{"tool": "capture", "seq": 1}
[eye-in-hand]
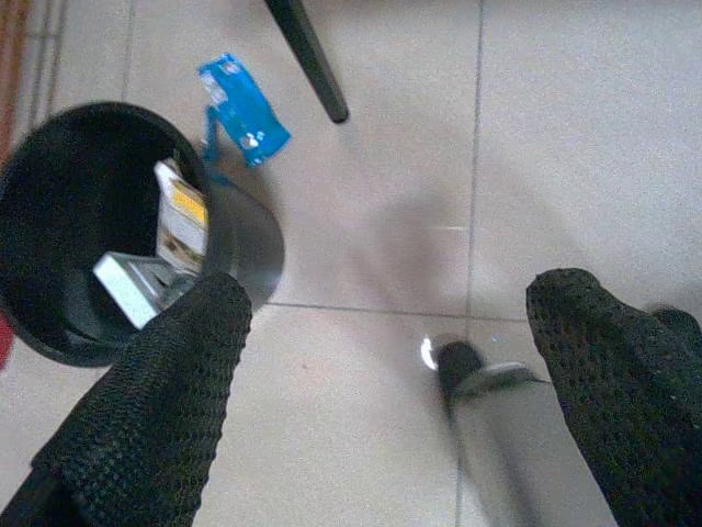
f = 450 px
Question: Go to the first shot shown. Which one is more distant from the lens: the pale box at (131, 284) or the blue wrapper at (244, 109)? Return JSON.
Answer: {"estimate": "blue wrapper"}

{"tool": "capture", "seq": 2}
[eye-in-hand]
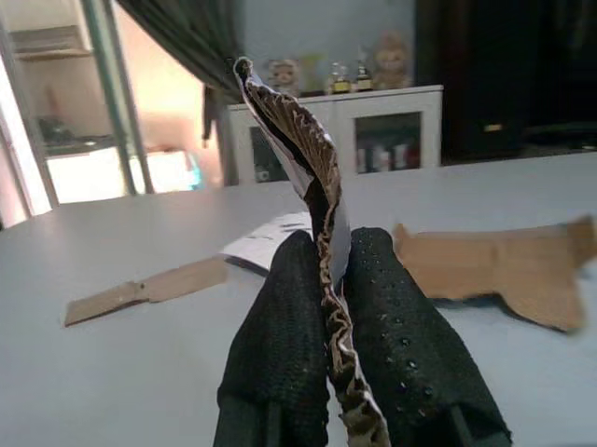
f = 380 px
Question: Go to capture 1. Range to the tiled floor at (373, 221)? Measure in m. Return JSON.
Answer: {"estimate_m": 0.589}

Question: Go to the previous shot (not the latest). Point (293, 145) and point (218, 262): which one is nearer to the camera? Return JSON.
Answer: {"estimate": "point (218, 262)"}

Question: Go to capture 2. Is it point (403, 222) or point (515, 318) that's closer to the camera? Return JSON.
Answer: {"estimate": "point (515, 318)"}

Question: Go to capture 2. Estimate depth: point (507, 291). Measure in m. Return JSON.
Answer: {"estimate_m": 0.305}

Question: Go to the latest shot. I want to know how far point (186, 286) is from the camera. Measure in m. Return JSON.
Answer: {"estimate_m": 0.377}

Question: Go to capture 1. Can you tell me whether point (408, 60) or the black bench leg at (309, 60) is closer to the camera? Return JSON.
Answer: {"estimate": "black bench leg at (309, 60)"}

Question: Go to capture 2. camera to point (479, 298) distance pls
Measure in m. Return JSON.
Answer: {"estimate_m": 0.305}

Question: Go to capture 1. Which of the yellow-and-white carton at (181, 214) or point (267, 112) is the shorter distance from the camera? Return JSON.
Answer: {"estimate": "yellow-and-white carton at (181, 214)"}

